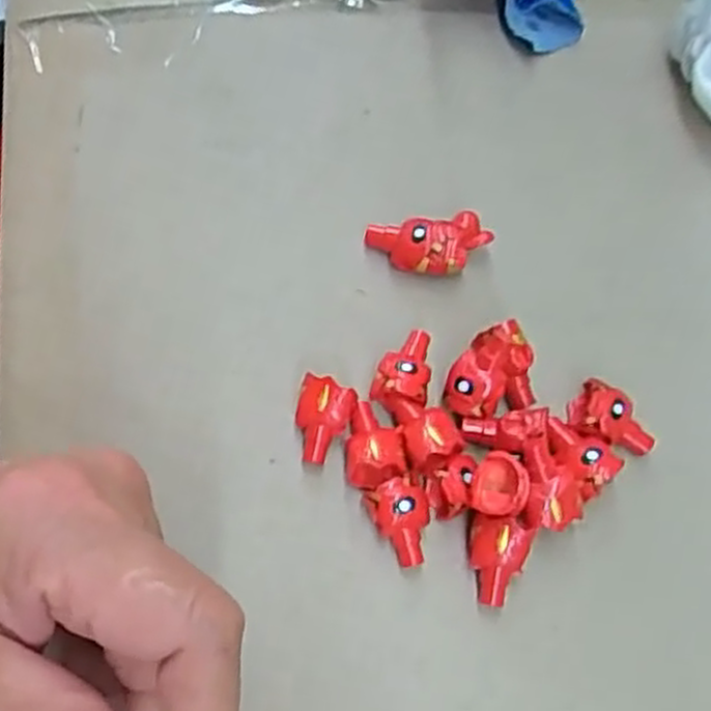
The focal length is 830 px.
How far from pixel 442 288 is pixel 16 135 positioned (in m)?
0.154

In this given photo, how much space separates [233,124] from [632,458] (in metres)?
0.171

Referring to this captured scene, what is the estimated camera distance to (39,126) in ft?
0.935

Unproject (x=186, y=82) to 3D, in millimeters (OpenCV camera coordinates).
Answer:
(-60, -94, 299)

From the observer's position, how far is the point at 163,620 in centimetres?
15.5

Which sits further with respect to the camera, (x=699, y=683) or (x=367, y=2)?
(x=367, y=2)

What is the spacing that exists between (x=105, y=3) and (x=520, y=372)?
0.197 metres

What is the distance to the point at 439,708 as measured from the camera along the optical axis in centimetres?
22.2

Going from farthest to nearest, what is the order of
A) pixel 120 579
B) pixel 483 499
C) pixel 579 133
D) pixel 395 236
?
pixel 579 133 > pixel 395 236 > pixel 483 499 > pixel 120 579

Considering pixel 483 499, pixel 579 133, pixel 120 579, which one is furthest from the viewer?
pixel 579 133

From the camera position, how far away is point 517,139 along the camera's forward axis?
0.968 ft

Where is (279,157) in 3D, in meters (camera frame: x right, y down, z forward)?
(-0.027, -0.066, 0.289)

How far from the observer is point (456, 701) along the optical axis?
0.734 feet

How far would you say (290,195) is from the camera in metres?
0.282

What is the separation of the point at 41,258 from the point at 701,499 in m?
0.221

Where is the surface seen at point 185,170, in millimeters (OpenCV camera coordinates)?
(-58, -61, 284)

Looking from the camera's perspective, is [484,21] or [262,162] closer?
[262,162]

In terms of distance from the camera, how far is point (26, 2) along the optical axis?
0.305m

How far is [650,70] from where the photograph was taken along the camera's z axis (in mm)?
323

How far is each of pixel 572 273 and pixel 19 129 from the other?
0.192 meters

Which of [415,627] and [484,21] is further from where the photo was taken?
[484,21]

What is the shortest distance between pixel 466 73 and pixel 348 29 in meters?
0.045

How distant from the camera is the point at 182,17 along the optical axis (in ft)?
1.007
